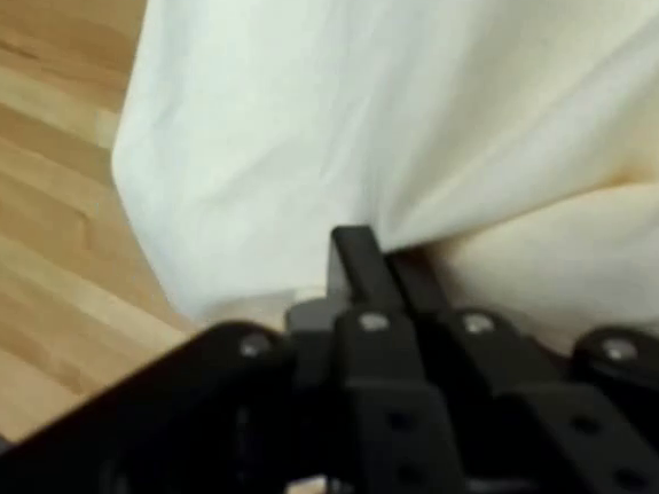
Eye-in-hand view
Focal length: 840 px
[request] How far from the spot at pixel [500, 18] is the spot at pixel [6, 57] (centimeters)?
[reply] 45.5 cm
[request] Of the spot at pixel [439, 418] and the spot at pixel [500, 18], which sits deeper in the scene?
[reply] the spot at pixel [500, 18]
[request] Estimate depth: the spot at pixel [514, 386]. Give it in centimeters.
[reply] 11.0 cm
